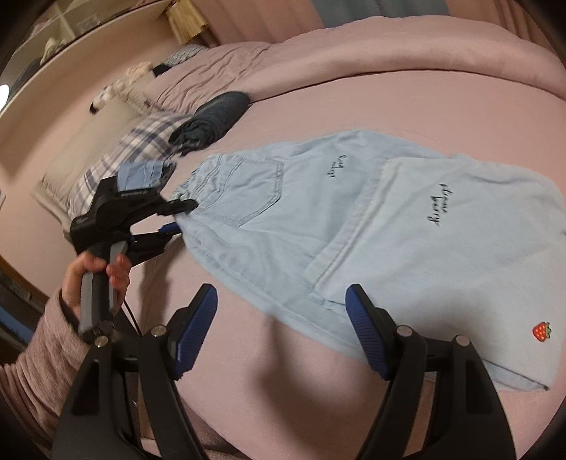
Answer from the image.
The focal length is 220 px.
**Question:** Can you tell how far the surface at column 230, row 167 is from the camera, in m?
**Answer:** 0.287 m

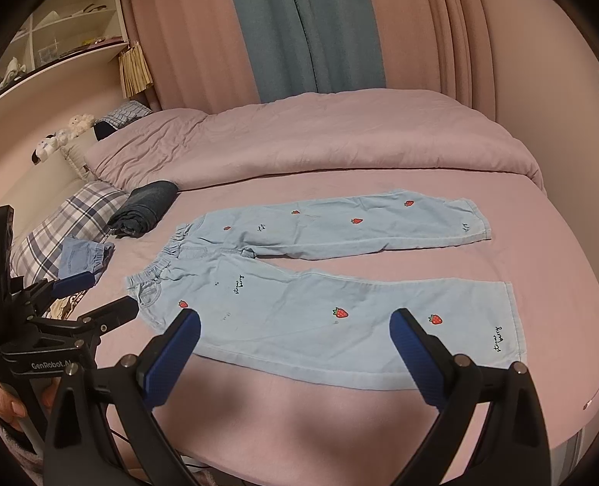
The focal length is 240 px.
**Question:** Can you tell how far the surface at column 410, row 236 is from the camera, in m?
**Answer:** 0.346 m

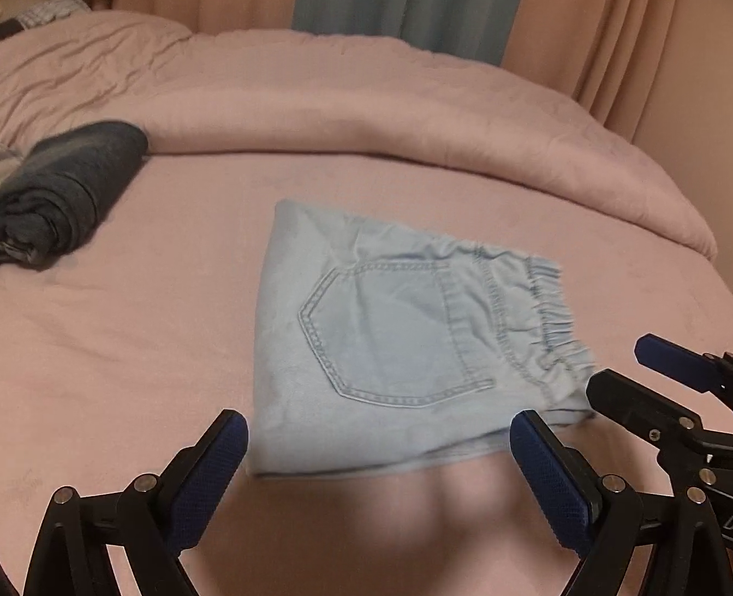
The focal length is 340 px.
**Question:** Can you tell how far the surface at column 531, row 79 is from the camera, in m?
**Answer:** 0.914 m

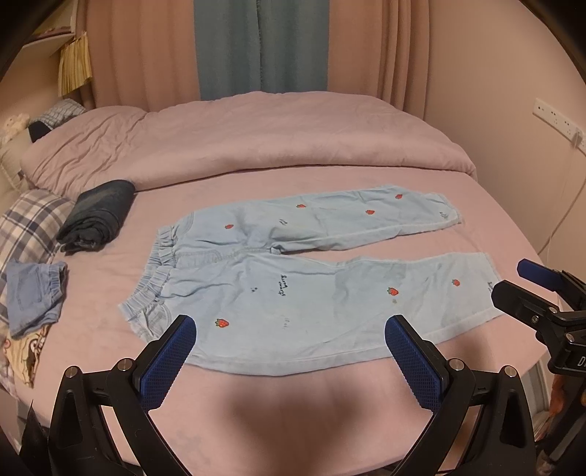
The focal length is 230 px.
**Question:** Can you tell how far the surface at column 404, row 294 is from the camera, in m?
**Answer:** 0.304 m

